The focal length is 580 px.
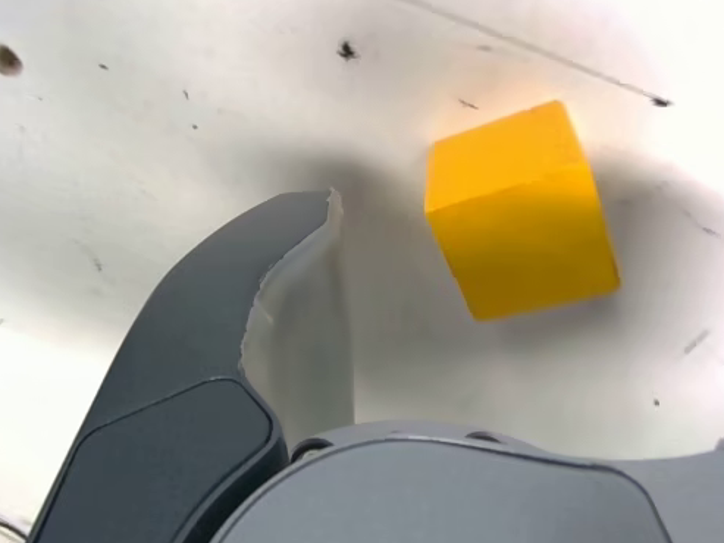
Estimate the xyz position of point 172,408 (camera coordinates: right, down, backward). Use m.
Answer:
(-0.024, 0.017, -0.072)

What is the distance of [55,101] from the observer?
18.5cm

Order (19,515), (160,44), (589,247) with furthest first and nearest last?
(19,515)
(160,44)
(589,247)

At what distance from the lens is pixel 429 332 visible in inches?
8.89

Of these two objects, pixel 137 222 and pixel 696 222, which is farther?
pixel 137 222

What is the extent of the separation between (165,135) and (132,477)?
147 mm

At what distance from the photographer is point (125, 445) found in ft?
0.225

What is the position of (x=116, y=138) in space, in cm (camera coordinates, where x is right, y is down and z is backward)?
(-8.4, -4.6, -19.1)

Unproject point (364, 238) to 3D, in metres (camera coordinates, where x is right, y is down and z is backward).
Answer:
(0.001, -0.012, -0.203)

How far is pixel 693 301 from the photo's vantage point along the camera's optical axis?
0.201 meters

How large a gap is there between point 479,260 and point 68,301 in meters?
0.185

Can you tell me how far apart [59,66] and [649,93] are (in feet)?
0.589

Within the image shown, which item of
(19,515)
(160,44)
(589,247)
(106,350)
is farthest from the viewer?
(19,515)

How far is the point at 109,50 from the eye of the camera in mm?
172

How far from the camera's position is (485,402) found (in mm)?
246

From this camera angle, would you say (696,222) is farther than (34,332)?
No

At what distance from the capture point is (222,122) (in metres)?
0.182

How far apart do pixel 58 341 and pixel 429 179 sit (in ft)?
0.654

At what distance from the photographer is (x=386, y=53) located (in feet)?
0.533

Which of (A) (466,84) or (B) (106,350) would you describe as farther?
(B) (106,350)

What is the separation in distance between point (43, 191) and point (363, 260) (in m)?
0.124

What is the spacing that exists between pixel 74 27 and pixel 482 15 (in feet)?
0.402

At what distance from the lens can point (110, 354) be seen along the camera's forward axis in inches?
10.33
